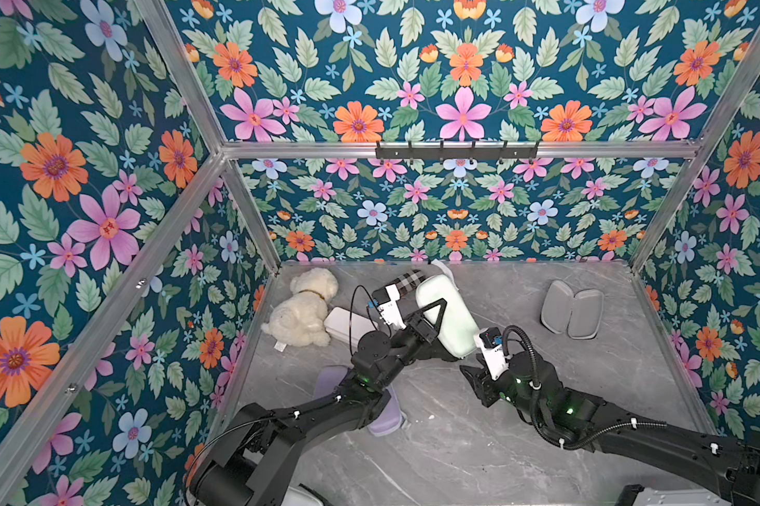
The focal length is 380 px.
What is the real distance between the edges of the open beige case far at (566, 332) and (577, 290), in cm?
15.0
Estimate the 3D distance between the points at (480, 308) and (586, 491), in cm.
53.1
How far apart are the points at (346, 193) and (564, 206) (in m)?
0.630
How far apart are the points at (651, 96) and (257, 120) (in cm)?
92.1
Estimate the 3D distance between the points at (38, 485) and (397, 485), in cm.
57.3
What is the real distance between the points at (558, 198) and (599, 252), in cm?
27.7
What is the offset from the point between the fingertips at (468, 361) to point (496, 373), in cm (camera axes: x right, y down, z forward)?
4.4, 0.7, -9.4
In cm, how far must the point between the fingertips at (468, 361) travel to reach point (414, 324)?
16.7
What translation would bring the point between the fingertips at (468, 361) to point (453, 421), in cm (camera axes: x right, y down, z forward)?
-2.6, 16.0, 10.8
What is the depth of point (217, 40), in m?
0.778
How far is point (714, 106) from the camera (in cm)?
88.3
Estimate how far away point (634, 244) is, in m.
1.218
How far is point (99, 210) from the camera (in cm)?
64.2
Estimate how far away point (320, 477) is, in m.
0.827
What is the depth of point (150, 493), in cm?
74.5
